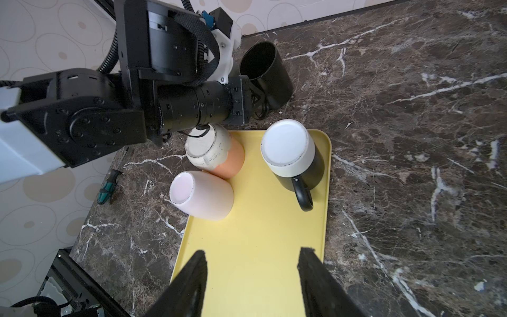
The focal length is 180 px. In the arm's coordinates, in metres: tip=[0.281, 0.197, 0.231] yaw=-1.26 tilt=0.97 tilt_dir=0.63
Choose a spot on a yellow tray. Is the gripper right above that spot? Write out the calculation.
Yellow tray: at (247, 219)
Where the gripper would land: (311, 248)
Offset right in the picture ≈ -0.110 m
Offset up in the picture ≈ 0.046 m
Picture right, in the arm's axes = (cos(yaw), sin(yaw)) = (cos(-1.26), sin(-1.26)) = (0.306, -0.952)
Picture up, in the arm's axes = (-sin(yaw), cos(yaw)) = (0.952, 0.306)
Move = offset right · picture right + offset up · picture up = -0.110 · (0.306, -0.952) + 0.046 · (0.952, 0.306) = (0.010, 0.119) m
Goal = tip + move = (0.281, 0.197) + (0.010, 0.119) = (0.291, 0.316) m
Length of the move = √(0.010² + 0.119²) = 0.119 m
Lined up (within 0.02 m)? 0.119 ≥ 0.02, so no
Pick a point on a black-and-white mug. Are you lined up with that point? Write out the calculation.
Black-and-white mug: at (290, 153)
Where the gripper would land: (311, 248)
Offset right in the picture ≈ 0.004 m
Offset up in the picture ≈ 0.106 m
Picture right, in the arm's axes = (cos(yaw), sin(yaw)) = (cos(-1.26), sin(-1.26)) = (0.306, -0.952)
Picture up, in the arm's axes = (-sin(yaw), cos(yaw)) = (0.952, 0.306)
Move = offset right · picture right + offset up · picture up = 0.004 · (0.306, -0.952) + 0.106 · (0.952, 0.306) = (0.102, 0.029) m
Goal = tip + move = (0.281, 0.197) + (0.102, 0.029) = (0.383, 0.226) m
Length of the move = √(0.102² + 0.029²) = 0.106 m
Lined up (within 0.02 m)? 0.106 ≥ 0.02, so no
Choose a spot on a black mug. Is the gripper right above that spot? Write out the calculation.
Black mug: at (266, 74)
Where the gripper would land: (311, 248)
Offset right in the picture ≈ -0.025 m
Offset up in the picture ≈ 0.258 m
Picture right, in the arm's axes = (cos(yaw), sin(yaw)) = (cos(-1.26), sin(-1.26)) = (0.306, -0.952)
Picture up, in the arm's axes = (-sin(yaw), cos(yaw)) = (0.952, 0.306)
Move = offset right · picture right + offset up · picture up = -0.025 · (0.306, -0.952) + 0.258 · (0.952, 0.306) = (0.238, 0.103) m
Goal = tip + move = (0.281, 0.197) + (0.238, 0.103) = (0.519, 0.300) m
Length of the move = √(0.238² + 0.103²) = 0.259 m
Lined up (within 0.02 m)? 0.259 ≥ 0.02, so no
